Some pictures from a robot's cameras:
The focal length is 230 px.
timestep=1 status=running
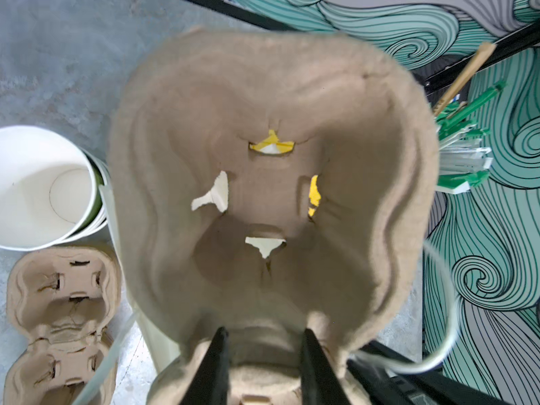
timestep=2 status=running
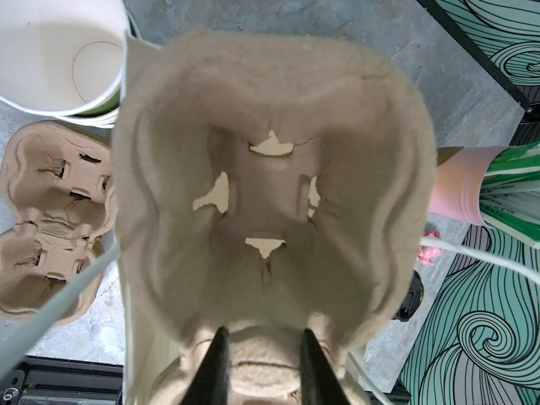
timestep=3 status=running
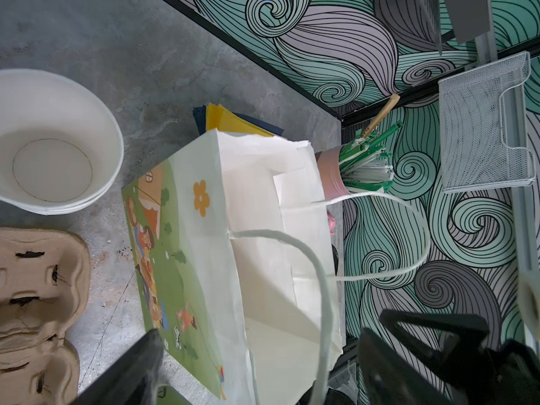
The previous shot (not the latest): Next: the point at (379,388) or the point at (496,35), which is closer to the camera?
the point at (496,35)
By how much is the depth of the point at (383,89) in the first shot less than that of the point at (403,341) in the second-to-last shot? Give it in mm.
493 millimeters
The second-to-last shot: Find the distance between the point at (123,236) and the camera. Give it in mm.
71 millimeters
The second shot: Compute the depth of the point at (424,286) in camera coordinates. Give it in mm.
550 millimeters
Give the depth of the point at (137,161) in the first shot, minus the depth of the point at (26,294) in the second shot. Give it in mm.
-186 millimeters
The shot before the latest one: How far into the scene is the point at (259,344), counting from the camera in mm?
85 millimeters
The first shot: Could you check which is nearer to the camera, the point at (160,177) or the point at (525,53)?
the point at (160,177)
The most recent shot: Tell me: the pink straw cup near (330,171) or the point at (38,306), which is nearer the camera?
the point at (38,306)
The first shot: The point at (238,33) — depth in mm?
63 millimeters
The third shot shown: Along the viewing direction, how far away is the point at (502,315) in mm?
553 millimeters
